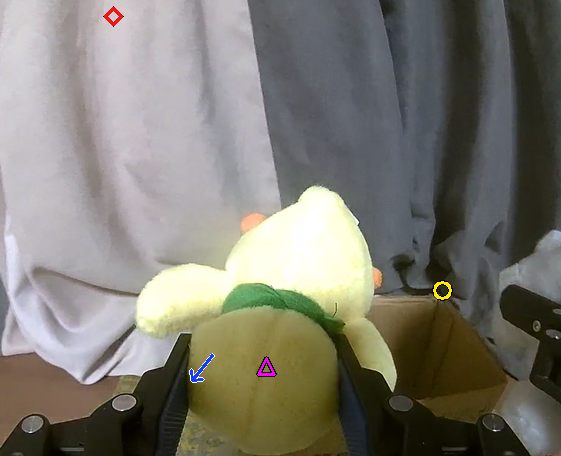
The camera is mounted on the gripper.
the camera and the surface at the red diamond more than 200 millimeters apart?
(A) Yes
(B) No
A
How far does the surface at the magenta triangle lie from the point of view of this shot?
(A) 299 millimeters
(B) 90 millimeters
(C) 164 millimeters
B
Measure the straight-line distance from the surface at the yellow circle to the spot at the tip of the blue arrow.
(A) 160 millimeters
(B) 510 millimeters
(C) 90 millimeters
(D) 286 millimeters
B
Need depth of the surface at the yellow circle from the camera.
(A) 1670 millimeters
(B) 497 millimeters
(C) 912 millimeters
B
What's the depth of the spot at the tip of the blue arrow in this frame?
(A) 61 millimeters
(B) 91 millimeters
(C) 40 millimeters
B
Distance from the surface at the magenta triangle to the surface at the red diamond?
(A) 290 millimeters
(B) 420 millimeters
B
